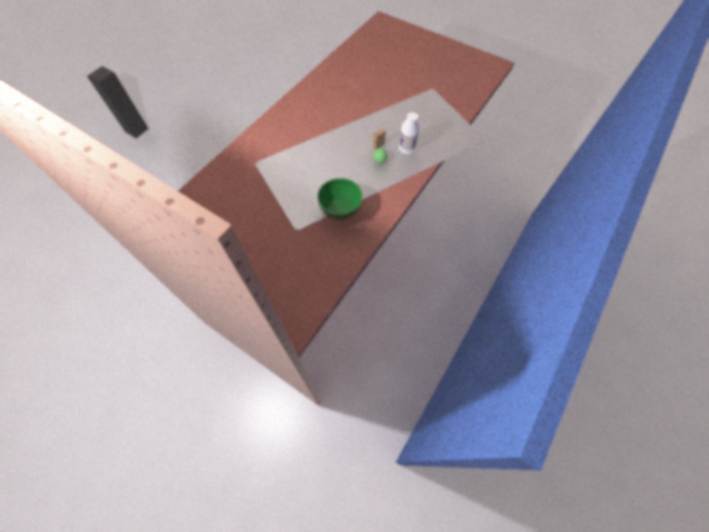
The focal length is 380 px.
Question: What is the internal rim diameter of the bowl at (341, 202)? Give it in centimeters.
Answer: around 11.6 cm

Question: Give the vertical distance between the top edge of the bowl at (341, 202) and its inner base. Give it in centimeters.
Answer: around 5.8 cm

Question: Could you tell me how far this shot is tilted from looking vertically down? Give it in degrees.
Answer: around 28°

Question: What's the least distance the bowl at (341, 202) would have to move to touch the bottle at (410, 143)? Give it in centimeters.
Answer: around 22.5 cm

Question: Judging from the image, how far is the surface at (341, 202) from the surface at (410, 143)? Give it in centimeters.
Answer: around 28.2 cm

